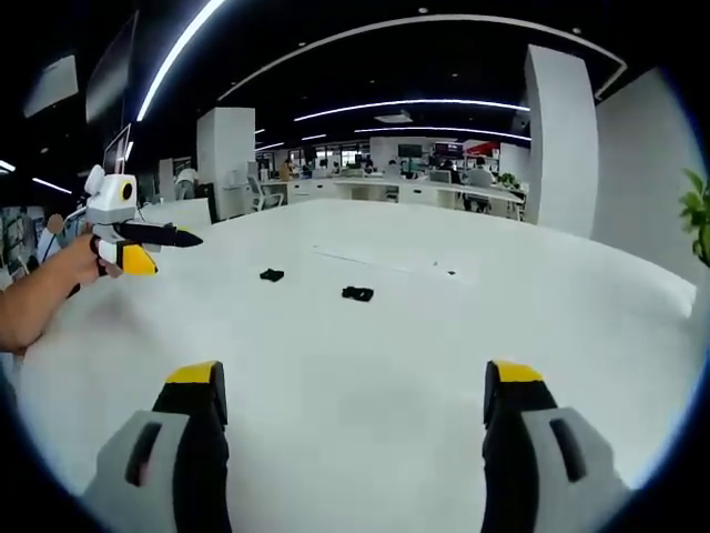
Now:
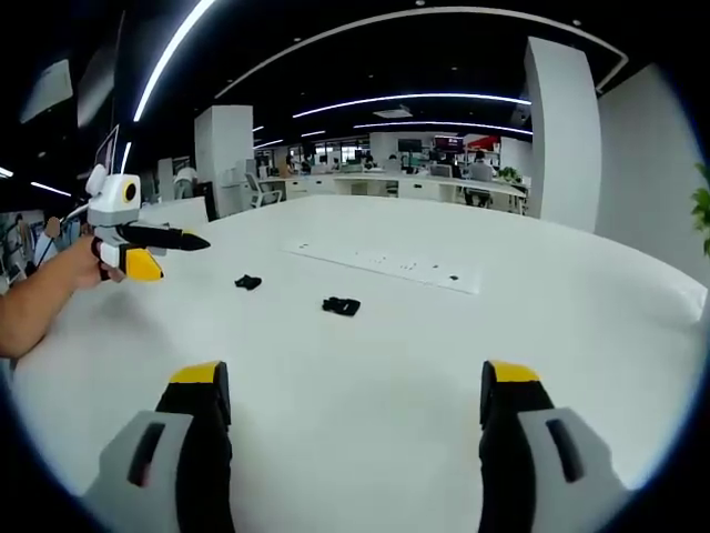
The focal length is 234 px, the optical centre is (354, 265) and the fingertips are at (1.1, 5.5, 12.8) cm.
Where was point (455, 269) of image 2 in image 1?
[456, 267]
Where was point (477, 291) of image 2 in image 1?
[477, 288]
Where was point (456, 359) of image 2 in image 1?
[460, 354]
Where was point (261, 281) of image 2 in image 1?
[283, 274]
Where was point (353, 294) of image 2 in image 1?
[367, 286]
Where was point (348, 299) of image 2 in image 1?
[363, 288]
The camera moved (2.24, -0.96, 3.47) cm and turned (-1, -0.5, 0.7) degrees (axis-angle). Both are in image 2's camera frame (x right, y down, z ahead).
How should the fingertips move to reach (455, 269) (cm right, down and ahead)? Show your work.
Same point in image 1: (456, 267)
Lens distortion: small
With the camera's turn undone = (456, 267) rotated by (1, 0.5, -0.7) degrees = (458, 262)
Parallax in y = 262 - 269 = -7 px, too small to triangulate
Estimated depth ~ 27.0 cm
Right of the camera ~ 12.5 cm
Down from the camera ~ 0.5 cm
Offset = (right, down, depth) - fingertips = (12.5, 0.5, 27.0) - (1.1, 5.5, 12.8) = (11.4, -5.0, 14.2) cm
Between the fingers? no
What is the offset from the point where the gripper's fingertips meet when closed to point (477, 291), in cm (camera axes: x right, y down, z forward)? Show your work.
Same point in image 1: (477, 288)
Lens distortion: small
With the camera's turn undone = (477, 288) rotated by (1, 0.5, -0.7) degrees = (480, 282)
Parallax in y = 282 - 291 = -9 px, too small to triangulate
Estimated depth ~ 22.1 cm
Right of the camera ~ 13.0 cm
Down from the camera ~ 2.8 cm
Offset = (right, down, depth) - fingertips = (13.0, 2.8, 22.1) - (1.1, 5.5, 12.8) = (11.9, -2.7, 9.3) cm
Between the fingers? no
